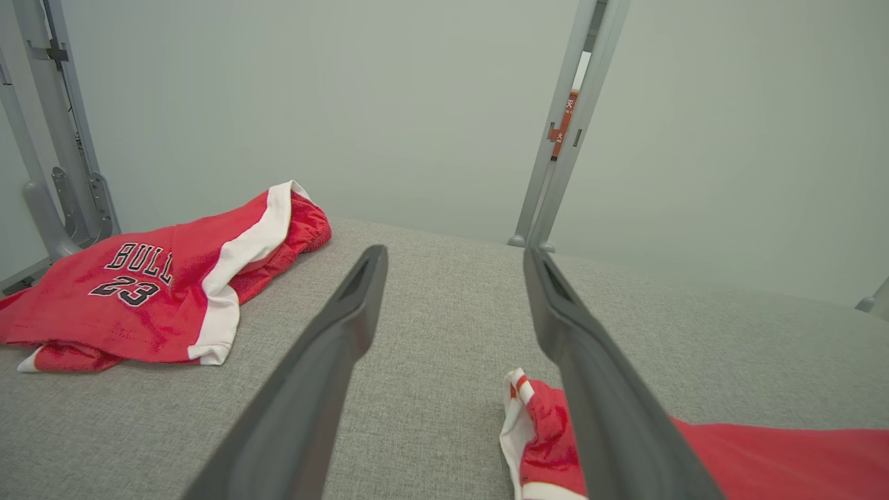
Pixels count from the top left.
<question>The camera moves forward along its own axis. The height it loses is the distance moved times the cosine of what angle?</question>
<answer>approx. 58°</answer>
